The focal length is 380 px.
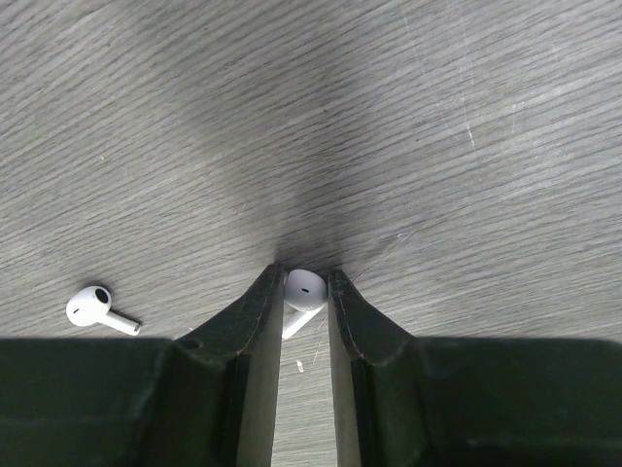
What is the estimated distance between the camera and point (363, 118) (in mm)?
116

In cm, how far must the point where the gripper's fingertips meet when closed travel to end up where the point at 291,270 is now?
0.6

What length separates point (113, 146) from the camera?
0.131 meters

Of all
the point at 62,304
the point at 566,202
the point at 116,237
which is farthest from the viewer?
the point at 62,304

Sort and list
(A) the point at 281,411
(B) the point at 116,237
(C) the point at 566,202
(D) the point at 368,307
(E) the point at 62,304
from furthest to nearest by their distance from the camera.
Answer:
(A) the point at 281,411
(E) the point at 62,304
(B) the point at 116,237
(C) the point at 566,202
(D) the point at 368,307

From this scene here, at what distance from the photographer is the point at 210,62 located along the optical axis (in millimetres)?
113

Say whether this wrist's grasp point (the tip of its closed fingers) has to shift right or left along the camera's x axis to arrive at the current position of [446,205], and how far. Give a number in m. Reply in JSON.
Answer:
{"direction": "right", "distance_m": 0.048}

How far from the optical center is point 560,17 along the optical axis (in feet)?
0.319

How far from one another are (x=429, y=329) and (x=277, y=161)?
0.305ft

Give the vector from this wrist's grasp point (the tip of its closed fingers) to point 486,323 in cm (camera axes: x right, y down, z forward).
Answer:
(7.3, 1.9, 0.4)

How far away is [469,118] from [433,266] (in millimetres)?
55

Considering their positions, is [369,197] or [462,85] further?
[369,197]

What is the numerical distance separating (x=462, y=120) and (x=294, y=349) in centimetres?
11.9

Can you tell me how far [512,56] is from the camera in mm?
103

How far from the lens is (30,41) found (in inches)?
4.55

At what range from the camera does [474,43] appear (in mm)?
102

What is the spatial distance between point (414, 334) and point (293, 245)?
65 mm

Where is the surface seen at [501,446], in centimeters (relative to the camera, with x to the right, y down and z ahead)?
(1.4, 1.6, 2.8)

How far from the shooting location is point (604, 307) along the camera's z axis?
0.143 metres

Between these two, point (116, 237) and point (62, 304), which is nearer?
point (116, 237)

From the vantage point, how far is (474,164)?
0.393 ft

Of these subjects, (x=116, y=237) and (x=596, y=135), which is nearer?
(x=596, y=135)

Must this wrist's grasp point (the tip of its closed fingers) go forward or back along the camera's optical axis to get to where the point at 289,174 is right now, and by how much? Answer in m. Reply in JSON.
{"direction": "back", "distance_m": 0.020}

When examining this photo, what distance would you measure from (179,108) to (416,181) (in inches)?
3.16

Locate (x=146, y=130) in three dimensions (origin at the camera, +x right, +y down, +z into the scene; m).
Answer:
(-0.055, -0.034, 0.126)

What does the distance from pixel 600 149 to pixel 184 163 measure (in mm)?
132

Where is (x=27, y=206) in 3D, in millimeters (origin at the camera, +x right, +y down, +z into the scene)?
(-113, -10, 149)
